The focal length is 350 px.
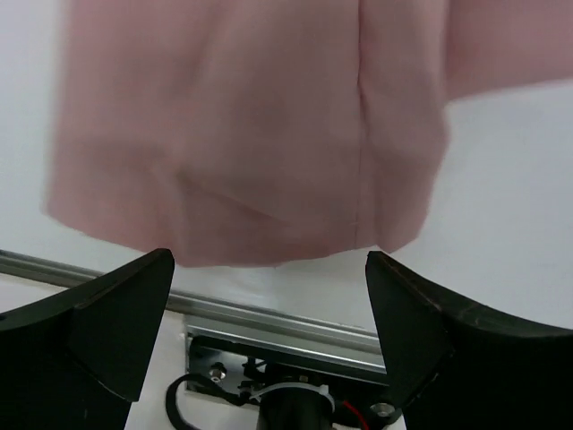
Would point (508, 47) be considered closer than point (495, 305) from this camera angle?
Yes

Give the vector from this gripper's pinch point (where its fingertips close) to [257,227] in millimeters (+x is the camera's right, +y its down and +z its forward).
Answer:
(-8, -12, 62)

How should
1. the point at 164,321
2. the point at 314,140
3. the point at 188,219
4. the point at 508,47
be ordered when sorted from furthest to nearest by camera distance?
the point at 164,321 → the point at 188,219 → the point at 314,140 → the point at 508,47

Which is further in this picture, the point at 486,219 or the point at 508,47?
the point at 486,219

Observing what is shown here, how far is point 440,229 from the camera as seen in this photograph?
0.634 feet

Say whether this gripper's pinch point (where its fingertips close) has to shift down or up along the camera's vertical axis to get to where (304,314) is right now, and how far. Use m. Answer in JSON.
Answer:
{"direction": "down", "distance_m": 0.054}

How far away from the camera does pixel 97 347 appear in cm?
9.2

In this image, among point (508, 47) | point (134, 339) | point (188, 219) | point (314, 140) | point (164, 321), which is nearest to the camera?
point (134, 339)

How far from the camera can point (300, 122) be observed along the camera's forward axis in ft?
0.548

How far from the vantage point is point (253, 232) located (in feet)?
0.704

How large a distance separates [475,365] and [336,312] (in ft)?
0.619

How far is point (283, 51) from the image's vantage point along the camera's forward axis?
0.148m

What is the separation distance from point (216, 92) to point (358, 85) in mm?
65

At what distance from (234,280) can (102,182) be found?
10.5cm

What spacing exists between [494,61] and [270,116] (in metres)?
0.096

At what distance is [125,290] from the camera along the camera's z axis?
10.8 cm

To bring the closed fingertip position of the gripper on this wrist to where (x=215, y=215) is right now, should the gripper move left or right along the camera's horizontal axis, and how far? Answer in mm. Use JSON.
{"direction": "left", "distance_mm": 33}

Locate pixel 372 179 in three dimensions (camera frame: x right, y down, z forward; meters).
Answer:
(0.047, -0.020, 0.181)

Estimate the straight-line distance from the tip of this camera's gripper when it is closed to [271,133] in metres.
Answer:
0.063

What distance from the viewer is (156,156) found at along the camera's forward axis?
19.0 centimetres

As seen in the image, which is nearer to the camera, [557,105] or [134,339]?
[134,339]

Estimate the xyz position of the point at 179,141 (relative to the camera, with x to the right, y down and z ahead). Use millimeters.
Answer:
(-52, -40, 182)

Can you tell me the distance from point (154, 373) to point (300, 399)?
0.150m

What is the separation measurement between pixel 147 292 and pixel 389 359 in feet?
0.287

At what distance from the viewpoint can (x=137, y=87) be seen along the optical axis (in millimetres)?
167

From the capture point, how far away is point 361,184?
0.183 m

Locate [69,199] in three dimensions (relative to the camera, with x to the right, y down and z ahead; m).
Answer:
(-0.132, -0.012, 0.218)
